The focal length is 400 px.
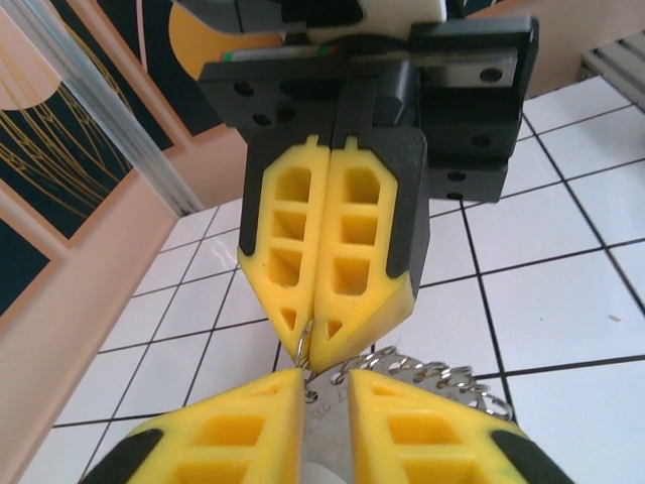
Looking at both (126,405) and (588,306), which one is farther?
(126,405)

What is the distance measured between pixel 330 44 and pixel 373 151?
43 mm

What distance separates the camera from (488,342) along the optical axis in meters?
0.308

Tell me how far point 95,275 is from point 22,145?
8.29 inches

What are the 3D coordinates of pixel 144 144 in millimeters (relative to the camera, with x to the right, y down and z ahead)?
(-327, -185, 737)

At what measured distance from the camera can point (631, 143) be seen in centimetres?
39.4

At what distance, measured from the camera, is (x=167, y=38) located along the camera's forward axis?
623 mm

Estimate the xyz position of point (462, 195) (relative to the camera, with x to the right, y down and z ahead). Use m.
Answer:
(0.055, -0.019, 0.154)

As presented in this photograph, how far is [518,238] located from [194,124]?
57.9 cm

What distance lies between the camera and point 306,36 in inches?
5.00

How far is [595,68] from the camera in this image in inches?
20.71

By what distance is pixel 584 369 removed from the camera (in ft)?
0.866

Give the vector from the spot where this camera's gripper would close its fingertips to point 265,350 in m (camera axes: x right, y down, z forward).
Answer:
(-0.058, 0.074, 0.314)

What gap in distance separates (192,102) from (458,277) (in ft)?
1.802

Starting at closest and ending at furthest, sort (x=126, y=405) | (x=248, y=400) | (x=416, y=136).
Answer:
1. (x=248, y=400)
2. (x=416, y=136)
3. (x=126, y=405)

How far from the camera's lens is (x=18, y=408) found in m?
0.475

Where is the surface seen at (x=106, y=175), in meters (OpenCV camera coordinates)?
(-0.369, -0.118, 0.682)

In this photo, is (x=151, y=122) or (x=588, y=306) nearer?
(x=588, y=306)

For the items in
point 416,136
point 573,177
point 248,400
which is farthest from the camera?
point 573,177

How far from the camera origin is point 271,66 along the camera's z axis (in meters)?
0.123

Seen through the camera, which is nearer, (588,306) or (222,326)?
(588,306)

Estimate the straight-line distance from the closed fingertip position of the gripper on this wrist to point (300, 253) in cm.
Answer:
3.8

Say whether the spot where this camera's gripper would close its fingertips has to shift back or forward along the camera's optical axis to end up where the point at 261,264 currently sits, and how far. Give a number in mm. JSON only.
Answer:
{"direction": "forward", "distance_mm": 22}

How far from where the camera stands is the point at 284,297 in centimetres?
11.3

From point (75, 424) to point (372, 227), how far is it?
500mm

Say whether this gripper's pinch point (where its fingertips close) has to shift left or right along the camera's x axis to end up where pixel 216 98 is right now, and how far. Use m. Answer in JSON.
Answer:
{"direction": "left", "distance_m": 0.037}
